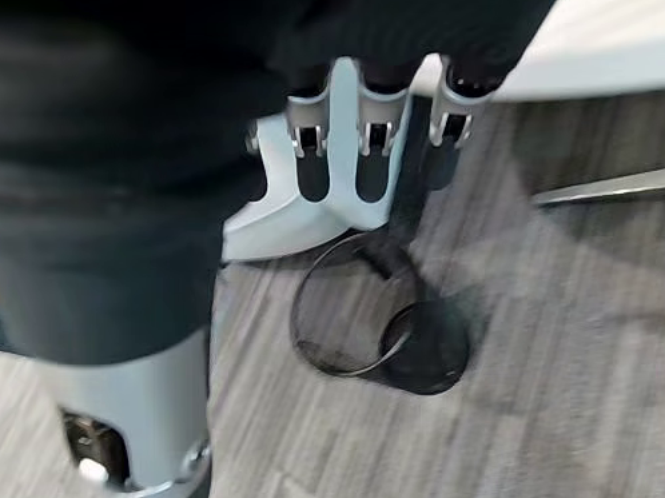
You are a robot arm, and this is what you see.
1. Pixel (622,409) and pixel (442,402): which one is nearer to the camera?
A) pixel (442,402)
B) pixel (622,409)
B)
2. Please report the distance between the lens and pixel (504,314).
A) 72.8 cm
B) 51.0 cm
A)
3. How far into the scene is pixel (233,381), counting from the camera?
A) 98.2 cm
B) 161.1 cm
A)
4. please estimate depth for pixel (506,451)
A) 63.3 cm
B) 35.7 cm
A)
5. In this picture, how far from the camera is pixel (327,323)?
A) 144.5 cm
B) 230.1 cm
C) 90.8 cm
C)
